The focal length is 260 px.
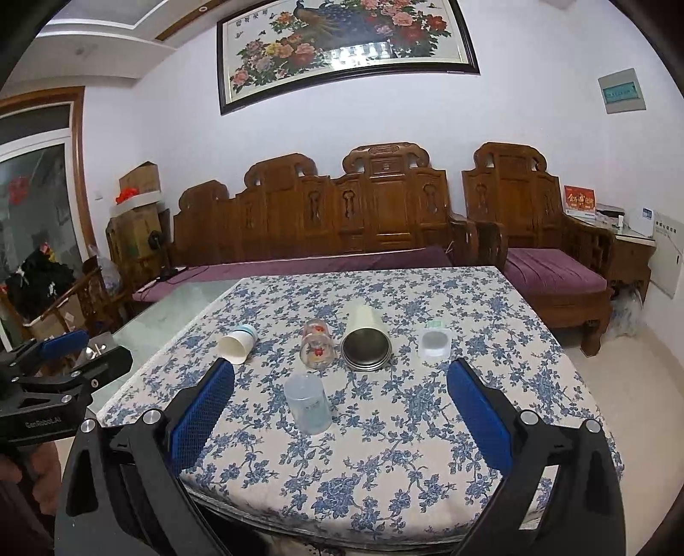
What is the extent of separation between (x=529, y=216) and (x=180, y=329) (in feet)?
6.043

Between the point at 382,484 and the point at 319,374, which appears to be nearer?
the point at 382,484

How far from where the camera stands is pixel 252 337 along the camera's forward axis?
1.860 feet

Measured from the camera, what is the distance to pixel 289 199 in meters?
1.630

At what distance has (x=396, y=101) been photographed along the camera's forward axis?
1.298 m

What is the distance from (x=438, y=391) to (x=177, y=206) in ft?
7.734

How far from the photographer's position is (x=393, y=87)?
1.263 metres

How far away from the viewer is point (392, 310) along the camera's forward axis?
0.671 metres

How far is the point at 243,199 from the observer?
1.708 m

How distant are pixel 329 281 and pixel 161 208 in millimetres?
2047

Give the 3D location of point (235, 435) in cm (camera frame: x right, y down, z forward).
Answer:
(-16.7, 23.4, 34.9)

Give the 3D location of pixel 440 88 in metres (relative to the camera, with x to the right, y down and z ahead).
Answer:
(0.620, -1.236, 1.194)

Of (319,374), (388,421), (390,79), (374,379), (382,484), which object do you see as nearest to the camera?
(382,484)

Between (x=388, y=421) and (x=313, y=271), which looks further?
(x=313, y=271)

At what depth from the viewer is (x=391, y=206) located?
1490mm

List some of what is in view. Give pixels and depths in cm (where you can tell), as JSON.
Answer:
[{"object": "cream steel tumbler", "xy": [366, 341], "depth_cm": 48.0}, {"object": "small clear cup", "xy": [434, 341]}, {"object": "red-flowered glass", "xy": [317, 343]}, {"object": "white paper cup", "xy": [236, 343], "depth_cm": 51.8}, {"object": "translucent plastic cup", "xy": [308, 402], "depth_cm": 32.4}]

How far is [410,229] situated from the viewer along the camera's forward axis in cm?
148.5

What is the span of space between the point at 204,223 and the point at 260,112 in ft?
3.099
